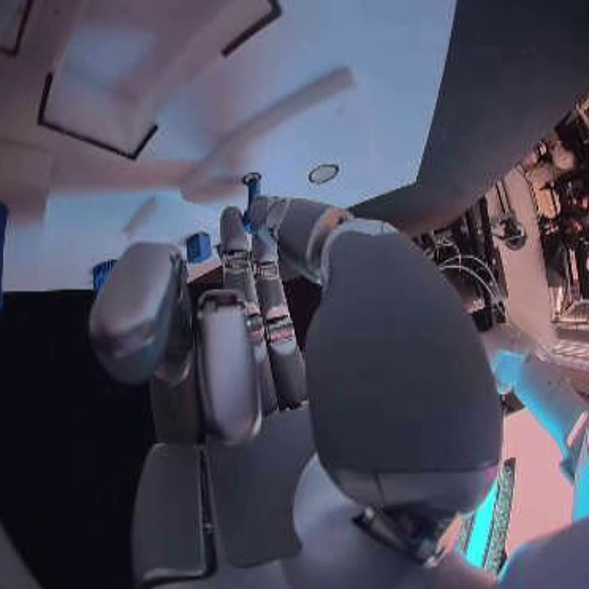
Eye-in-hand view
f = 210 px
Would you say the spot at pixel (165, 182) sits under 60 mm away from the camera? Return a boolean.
False
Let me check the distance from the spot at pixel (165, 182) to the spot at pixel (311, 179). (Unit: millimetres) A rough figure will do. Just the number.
100
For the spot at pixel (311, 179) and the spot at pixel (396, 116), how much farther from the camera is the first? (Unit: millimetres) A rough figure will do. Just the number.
46
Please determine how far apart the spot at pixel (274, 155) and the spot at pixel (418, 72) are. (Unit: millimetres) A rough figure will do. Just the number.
88
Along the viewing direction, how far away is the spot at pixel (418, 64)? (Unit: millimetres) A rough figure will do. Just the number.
68
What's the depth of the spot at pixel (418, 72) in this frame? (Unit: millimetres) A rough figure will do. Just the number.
72
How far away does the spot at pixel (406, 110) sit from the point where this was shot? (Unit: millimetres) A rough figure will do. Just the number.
99
